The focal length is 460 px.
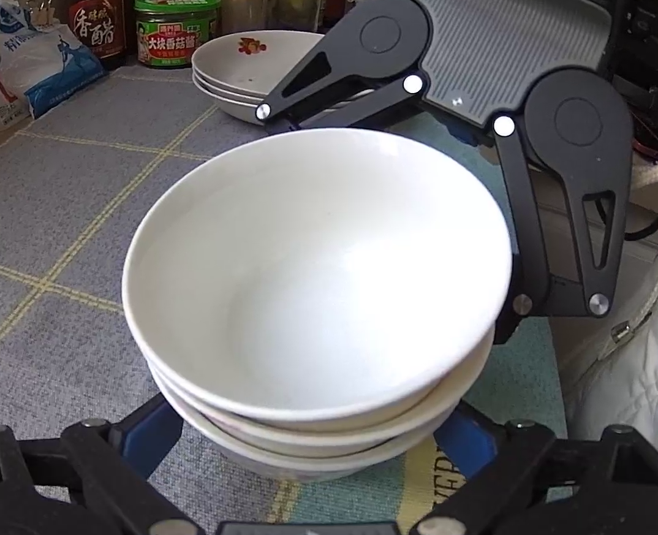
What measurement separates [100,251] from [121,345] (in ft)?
0.237

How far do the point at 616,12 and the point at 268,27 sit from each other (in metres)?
0.503

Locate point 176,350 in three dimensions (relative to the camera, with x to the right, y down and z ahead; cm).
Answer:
(-4.3, 2.3, 12.3)

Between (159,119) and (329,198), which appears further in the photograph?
(159,119)

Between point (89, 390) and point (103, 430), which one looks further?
point (89, 390)

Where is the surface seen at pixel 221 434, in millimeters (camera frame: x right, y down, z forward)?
(-25, 39, 100)

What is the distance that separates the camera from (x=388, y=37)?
6.54 inches

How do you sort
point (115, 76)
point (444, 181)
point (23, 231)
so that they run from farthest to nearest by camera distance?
point (115, 76)
point (23, 231)
point (444, 181)

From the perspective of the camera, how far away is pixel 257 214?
161mm

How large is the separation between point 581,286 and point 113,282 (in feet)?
0.718

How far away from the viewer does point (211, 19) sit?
46.5 cm

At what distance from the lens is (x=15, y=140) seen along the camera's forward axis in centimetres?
32.7

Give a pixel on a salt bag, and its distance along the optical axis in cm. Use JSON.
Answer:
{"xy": [30, 61], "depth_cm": 34.8}

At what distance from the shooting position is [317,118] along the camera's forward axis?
7.17 inches

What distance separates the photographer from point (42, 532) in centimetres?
5.0

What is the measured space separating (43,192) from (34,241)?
0.057 metres

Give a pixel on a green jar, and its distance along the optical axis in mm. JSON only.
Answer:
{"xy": [175, 28], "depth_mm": 440}

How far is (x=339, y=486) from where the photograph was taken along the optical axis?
0.528ft

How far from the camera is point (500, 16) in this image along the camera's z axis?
0.142m
